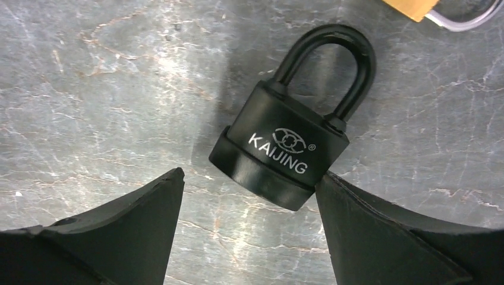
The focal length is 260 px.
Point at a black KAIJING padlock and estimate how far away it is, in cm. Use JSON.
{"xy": [279, 148], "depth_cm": 11.9}
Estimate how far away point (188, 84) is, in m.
0.139
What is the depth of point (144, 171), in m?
0.170
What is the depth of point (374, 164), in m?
0.152
